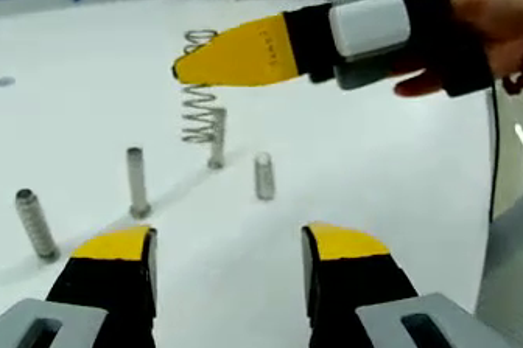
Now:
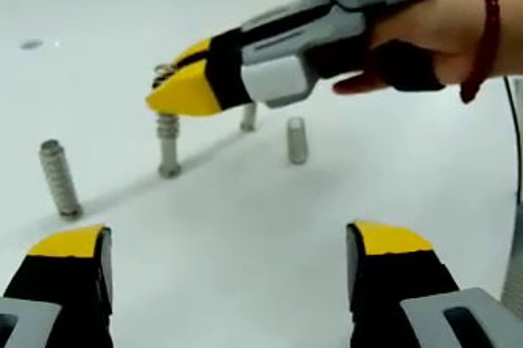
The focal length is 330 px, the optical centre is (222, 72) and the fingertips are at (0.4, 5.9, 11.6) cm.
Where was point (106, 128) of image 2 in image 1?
[79, 170]
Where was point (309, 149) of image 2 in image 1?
[276, 184]
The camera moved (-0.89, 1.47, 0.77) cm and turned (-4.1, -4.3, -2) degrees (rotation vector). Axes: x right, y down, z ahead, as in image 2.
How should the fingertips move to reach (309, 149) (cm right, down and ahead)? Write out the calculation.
Same point in image 1: (276, 184)
Lens distortion: too large to triangulate
Depth by eye: about 27.3 cm
Right of the camera: about 7.5 cm
Down from the camera: about 6.6 cm
Offset = (right, down, depth) - fingertips = (7.5, 6.6, 27.3) - (0.4, 5.9, 11.6) = (7.1, 0.7, 15.7) cm
If I closed now, would that point be between the fingertips? no
